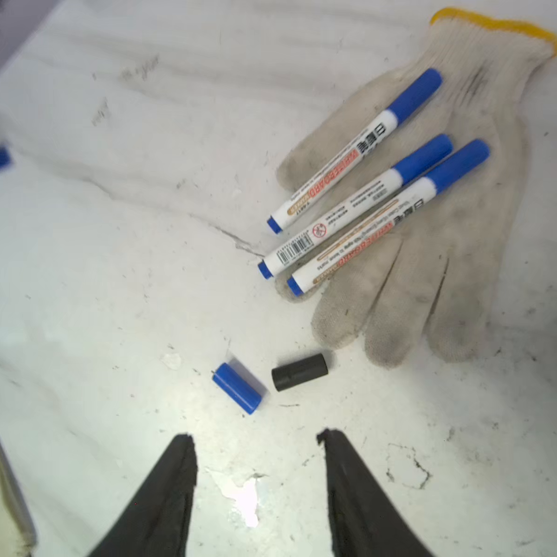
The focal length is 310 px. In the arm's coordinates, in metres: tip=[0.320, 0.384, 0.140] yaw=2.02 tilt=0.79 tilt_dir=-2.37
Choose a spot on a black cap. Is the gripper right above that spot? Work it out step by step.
Black cap: at (293, 374)
Going straight down, the gripper lands at: (305, 402)
Error right in the image ≈ -0.004 m
Error up in the image ≈ 0.016 m
Image right, in the arm's axes = (cos(yaw), sin(yaw)) = (cos(2.02), sin(2.02)) = (-0.434, 0.901)
Image up, in the arm's axes = (-sin(yaw), cos(yaw)) = (-0.901, -0.434)
Move = error right × image right + error up × image up = -0.004 × (-0.434, 0.901) + 0.016 × (-0.901, -0.434) = (-0.013, -0.011) m
Goal = tip + move = (0.320, 0.384) + (-0.013, -0.011) = (0.307, 0.373) m
Distance to move = √((-0.013)² + (-0.011)²) = 0.017 m
Lined up (within 0.02 m)? 0.017 < 0.02, so yes
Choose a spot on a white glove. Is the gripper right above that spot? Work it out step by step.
White glove: at (435, 260)
Going straight down, the gripper lands at: (305, 402)
Error right in the image ≈ 0.083 m
Error up in the image ≈ 0.079 m
Image right, in the arm's axes = (cos(yaw), sin(yaw)) = (cos(2.02), sin(2.02)) = (-0.434, 0.901)
Image up, in the arm's axes = (-sin(yaw), cos(yaw)) = (-0.901, -0.434)
Move = error right × image right + error up × image up = 0.083 × (-0.434, 0.901) + 0.079 × (-0.901, -0.434) = (-0.107, 0.040) m
Goal = tip + move = (0.320, 0.384) + (-0.107, 0.040) = (0.213, 0.424) m
Distance to move = √((-0.107)² + 0.040²) = 0.114 m
Lined up (within 0.02 m)? 0.114 ≥ 0.02, so no
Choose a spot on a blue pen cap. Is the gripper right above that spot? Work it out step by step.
Blue pen cap: at (460, 163)
Going straight down, the gripper lands at: (305, 402)
Error right in the image ≈ 0.101 m
Error up in the image ≈ 0.129 m
Image right, in the arm's axes = (cos(yaw), sin(yaw)) = (cos(2.02), sin(2.02)) = (-0.434, 0.901)
Image up, in the arm's axes = (-sin(yaw), cos(yaw)) = (-0.901, -0.434)
Move = error right × image right + error up × image up = 0.101 × (-0.434, 0.901) + 0.129 × (-0.901, -0.434) = (-0.160, 0.035) m
Goal = tip + move = (0.320, 0.384) + (-0.160, 0.035) = (0.160, 0.419) m
Distance to move = √((-0.160)² + 0.035²) = 0.164 m
Lined up (within 0.02 m)? 0.164 ≥ 0.02, so no
